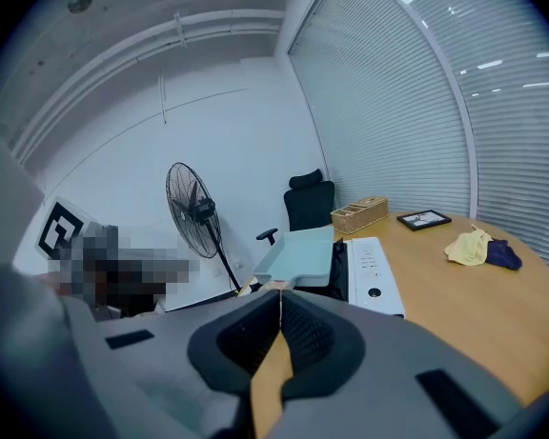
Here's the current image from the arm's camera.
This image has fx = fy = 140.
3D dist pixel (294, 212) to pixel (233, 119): 1.10 m
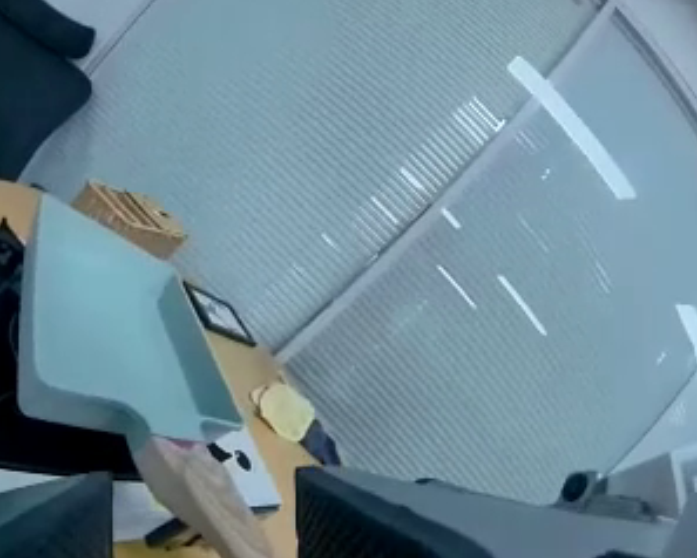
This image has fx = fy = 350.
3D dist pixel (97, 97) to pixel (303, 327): 0.96 m
